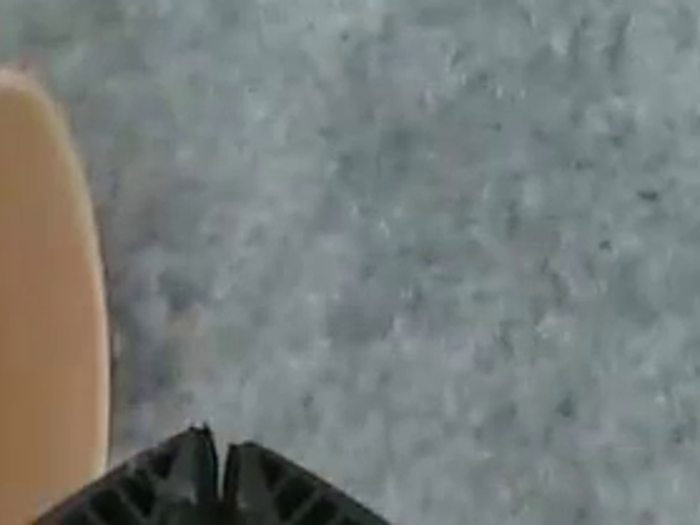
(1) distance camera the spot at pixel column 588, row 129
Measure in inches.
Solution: 7.4 inches.
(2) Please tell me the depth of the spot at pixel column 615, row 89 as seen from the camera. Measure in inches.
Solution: 7.5 inches.
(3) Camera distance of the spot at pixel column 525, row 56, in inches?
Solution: 7.4 inches.
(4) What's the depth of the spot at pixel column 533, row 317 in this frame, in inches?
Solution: 7.4 inches.
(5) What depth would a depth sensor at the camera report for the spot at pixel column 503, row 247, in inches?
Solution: 7.4 inches.
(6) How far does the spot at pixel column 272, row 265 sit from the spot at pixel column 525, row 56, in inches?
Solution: 2.1 inches.
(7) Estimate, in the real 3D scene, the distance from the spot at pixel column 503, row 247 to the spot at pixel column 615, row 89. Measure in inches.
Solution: 1.3 inches.
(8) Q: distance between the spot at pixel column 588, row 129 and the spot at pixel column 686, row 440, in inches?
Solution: 2.2 inches.
